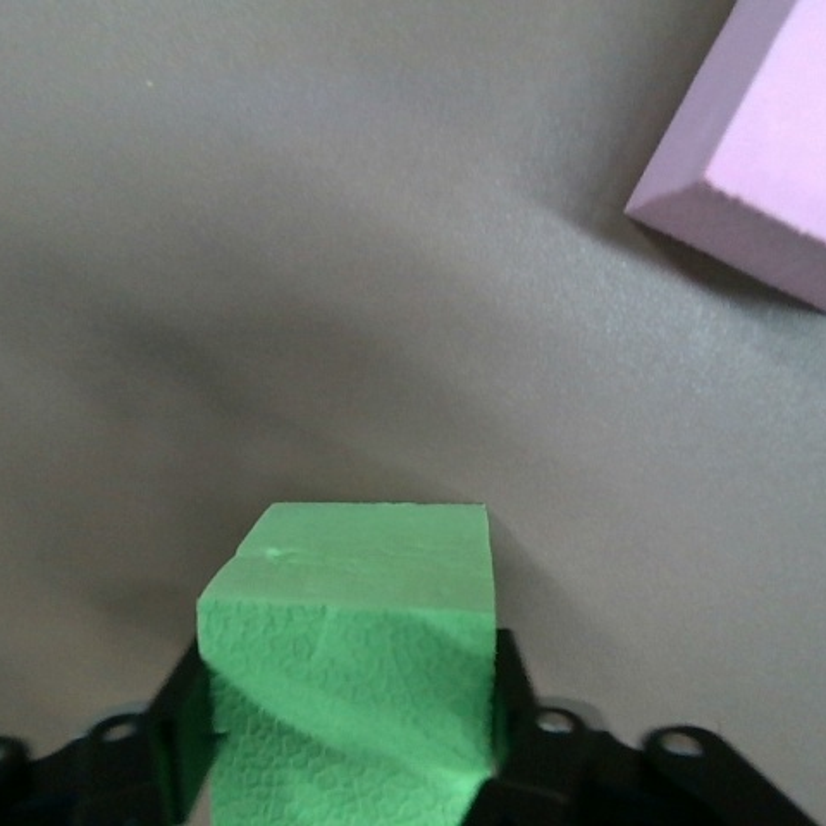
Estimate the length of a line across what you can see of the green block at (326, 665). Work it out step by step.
Real size ≈ 5.3 cm
Opposite edges: (209, 665), (493, 665)
Size in pixels = 493 - 209 = 284 px
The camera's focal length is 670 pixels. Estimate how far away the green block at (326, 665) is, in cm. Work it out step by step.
Distance from the camera = focal length * real size / size in pixels = 670 * 5.3 / 284 = 12.5 cm
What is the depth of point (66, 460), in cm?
18.8
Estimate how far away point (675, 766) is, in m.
0.099
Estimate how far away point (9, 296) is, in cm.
18.1
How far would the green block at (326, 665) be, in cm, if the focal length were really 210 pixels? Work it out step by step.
Distance from the camera = focal length * real size / size in pixels = 210 * 5.3 / 284 = 3.9 cm
